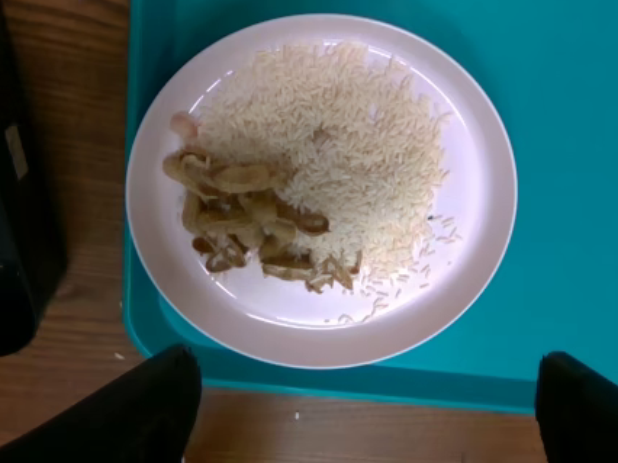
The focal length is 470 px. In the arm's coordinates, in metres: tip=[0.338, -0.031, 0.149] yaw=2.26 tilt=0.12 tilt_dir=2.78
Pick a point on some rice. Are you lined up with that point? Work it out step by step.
Rice: pixel (315, 109)
Spot straight below the gripper: (337, 163)
Offset right in the picture: about -0.009 m
Offset up in the picture: about 0.025 m
Picture right, in the arm's axes = (cos(yaw), sin(yaw)) = (cos(2.26), sin(2.26)) = (-0.636, 0.772)
Picture up, in the arm's axes = (-sin(yaw), cos(yaw)) = (-0.772, -0.636)
Move = offset right * picture right + offset up * picture up = -0.009 * (-0.636, 0.772) + 0.025 * (-0.772, -0.636) = (-0.014, -0.023) m
Target = tip + move = (0.338, -0.031) + (-0.014, -0.023) = (0.324, -0.054) m
Length of the move = sqrt((-0.014)^2 + (-0.023)^2) = 0.027 m
Lined up (within 0.02 m)? 0.027 >= 0.02, so no
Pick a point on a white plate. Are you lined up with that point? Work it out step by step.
White plate: pixel (283, 324)
Spot straight below the gripper: (337, 163)
Offset right in the picture: about -0.030 m
Offset up in the picture: about -0.097 m
Picture right, in the arm's axes = (cos(yaw), sin(yaw)) = (cos(2.26), sin(2.26)) = (-0.636, 0.772)
Picture up, in the arm's axes = (-sin(yaw), cos(yaw)) = (-0.772, -0.636)
Move = offset right * picture right + offset up * picture up = -0.030 * (-0.636, 0.772) + (-0.097) * (-0.772, -0.636) = (0.094, 0.039) m
Target = tip + move = (0.338, -0.031) + (0.094, 0.039) = (0.432, 0.008) m
Length of the move = sqrt(0.094^2 + 0.039^2) = 0.102 m
Lined up (within 0.02 m)? 0.102 >= 0.02, so no
